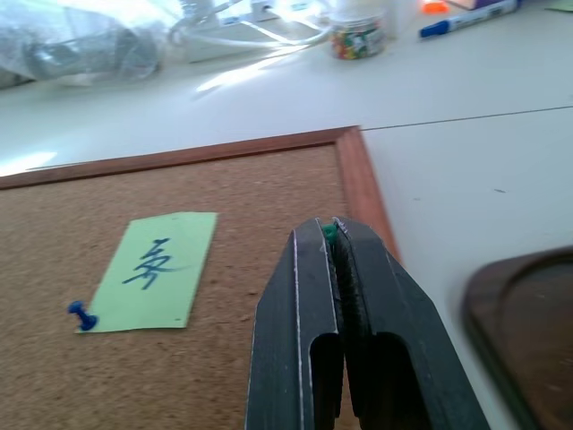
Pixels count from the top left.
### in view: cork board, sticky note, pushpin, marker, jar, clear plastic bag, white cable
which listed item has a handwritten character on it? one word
note

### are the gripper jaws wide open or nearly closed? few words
nearly closed

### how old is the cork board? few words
can't tell from photo

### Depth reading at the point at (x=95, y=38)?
428 mm

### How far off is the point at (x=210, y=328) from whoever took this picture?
144 mm

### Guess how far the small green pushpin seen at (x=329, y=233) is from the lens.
87 mm

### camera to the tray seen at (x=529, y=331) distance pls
123 mm

